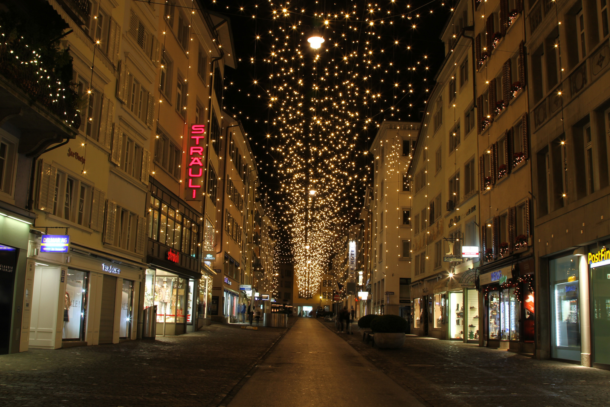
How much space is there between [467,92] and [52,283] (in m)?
21.9

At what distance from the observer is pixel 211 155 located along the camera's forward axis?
3722cm

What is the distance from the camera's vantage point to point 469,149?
2905cm

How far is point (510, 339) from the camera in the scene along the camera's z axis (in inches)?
896

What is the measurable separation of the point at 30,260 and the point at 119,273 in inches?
248

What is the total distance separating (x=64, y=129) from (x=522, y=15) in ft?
54.5

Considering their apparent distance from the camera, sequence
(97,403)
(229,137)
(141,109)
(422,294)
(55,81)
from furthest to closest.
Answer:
1. (229,137)
2. (422,294)
3. (141,109)
4. (55,81)
5. (97,403)

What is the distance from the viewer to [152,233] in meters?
26.1

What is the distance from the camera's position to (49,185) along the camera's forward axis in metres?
16.6

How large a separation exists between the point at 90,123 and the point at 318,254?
55.0 meters

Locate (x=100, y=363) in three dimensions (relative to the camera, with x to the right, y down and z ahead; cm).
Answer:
(-477, 373, 1342)

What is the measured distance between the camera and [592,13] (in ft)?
51.8

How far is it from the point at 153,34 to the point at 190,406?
803 inches

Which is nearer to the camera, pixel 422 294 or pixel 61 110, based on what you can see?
pixel 61 110

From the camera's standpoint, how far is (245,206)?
62344 millimetres

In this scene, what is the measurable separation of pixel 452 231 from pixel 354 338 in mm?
8172

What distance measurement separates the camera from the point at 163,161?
91.1 ft

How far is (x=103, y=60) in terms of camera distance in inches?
789

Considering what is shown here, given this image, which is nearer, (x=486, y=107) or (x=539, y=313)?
(x=539, y=313)

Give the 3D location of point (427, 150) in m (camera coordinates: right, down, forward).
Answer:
(8.58, -3.70, 40.25)

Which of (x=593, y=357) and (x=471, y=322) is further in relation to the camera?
(x=471, y=322)

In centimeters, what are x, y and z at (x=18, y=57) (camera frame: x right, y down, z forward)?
(-674, -344, 1354)

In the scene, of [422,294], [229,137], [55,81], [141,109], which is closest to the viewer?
[55,81]
